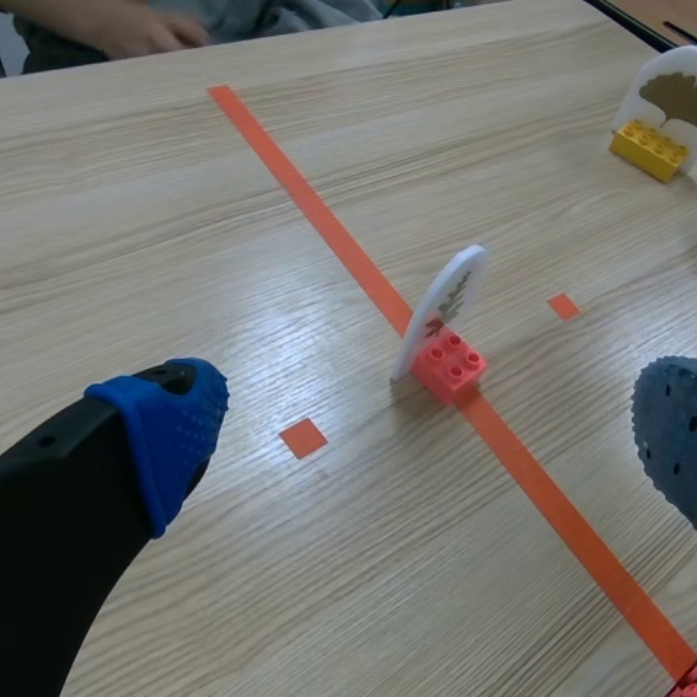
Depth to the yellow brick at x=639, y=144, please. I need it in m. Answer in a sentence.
Seen from the camera, the yellow brick at x=639, y=144 lies at a depth of 0.529 m.
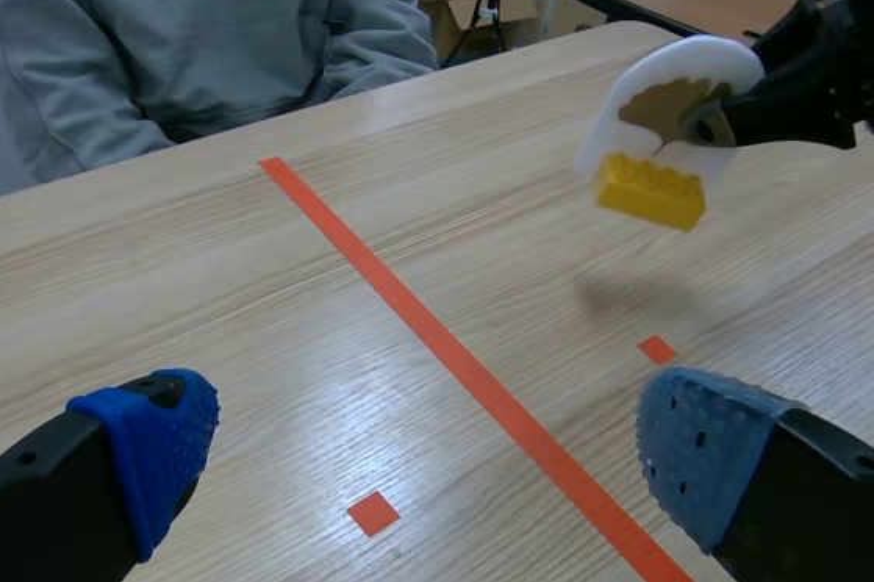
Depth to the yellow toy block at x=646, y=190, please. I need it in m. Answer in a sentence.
Seen from the camera, the yellow toy block at x=646, y=190 lies at a depth of 0.377 m.
